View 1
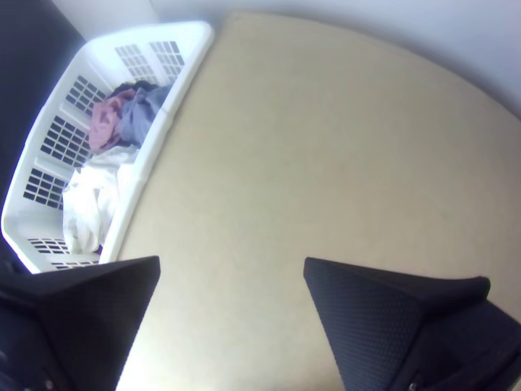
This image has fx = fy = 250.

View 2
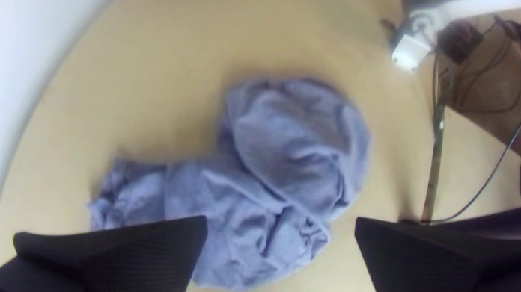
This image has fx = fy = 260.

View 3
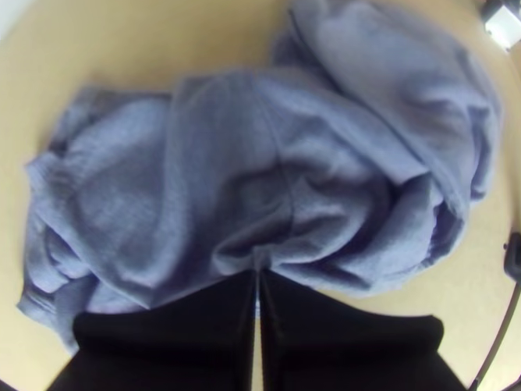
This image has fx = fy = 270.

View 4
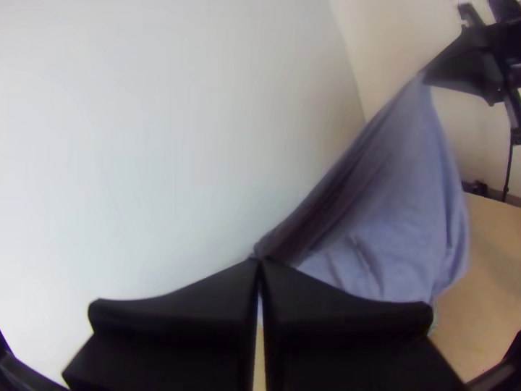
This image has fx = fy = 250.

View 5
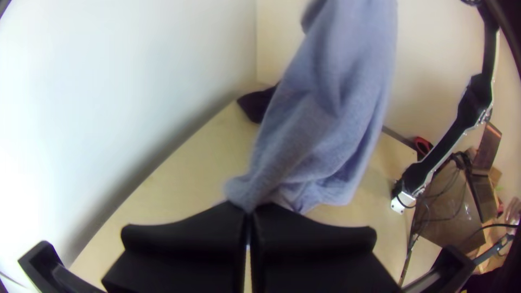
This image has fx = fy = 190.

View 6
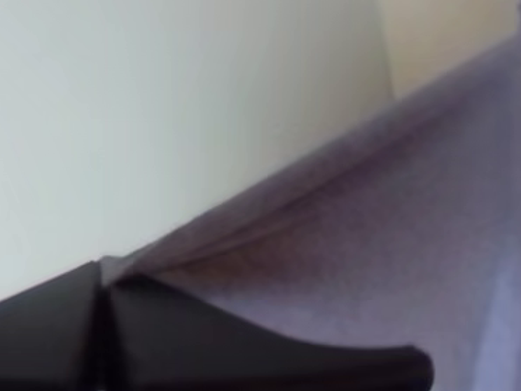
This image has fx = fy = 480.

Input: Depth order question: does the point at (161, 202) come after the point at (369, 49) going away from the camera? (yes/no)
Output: No
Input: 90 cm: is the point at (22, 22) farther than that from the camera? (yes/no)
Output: No
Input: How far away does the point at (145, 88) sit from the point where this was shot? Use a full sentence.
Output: The point at (145, 88) appears at a camera distance of 87.2 cm.
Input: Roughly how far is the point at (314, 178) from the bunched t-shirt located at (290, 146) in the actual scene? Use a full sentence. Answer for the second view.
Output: As the crow flies, the point at (314, 178) to the bunched t-shirt located at (290, 146) is 5.1 cm.
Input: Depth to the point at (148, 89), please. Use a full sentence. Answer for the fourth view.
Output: From the look of it, the point at (148, 89) is 37.2 cm from the camera.
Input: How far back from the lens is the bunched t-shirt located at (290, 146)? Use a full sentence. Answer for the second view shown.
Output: The z-distance from the camera to the bunched t-shirt located at (290, 146) is 31.6 cm.
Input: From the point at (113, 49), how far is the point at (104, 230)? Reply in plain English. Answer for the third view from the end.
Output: Straight-line distance, the point at (113, 49) to the point at (104, 230): 32.9 cm.
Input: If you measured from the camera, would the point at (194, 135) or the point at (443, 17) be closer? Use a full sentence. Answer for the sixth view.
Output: In the comparison between the point at (194, 135) and the point at (443, 17), the closer to the camera is the point at (194, 135).
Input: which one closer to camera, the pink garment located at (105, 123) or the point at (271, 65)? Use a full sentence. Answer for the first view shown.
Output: Of the pink garment located at (105, 123) and the point at (271, 65), nearest the camera position is the point at (271, 65).
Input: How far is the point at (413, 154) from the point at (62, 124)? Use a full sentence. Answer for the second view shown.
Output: The point at (62, 124) lies at a distance from the point at (413, 154) of about 62.0 cm.
